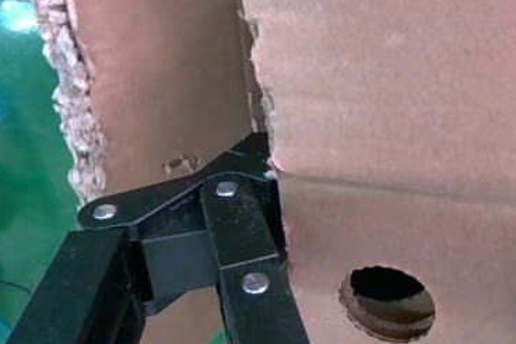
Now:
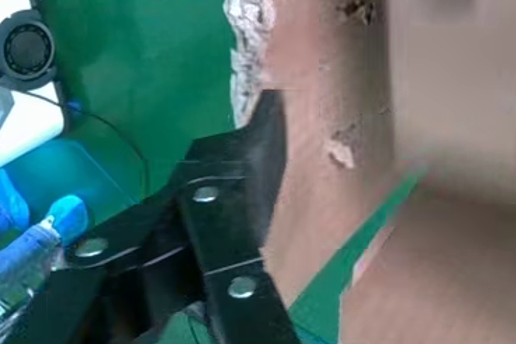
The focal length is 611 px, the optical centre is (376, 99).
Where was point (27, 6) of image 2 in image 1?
out of view
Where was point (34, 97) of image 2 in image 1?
out of view
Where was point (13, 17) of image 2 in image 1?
out of view
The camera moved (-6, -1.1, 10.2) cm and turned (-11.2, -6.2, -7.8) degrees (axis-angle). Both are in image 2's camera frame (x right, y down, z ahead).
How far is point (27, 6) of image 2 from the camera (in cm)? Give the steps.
Match in image 1: out of view, so can't triangulate
Estimated depth ≈ 165.0 cm
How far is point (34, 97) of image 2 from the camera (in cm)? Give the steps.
Match in image 1: out of view, so can't triangulate
Estimated depth ≈ 172.6 cm
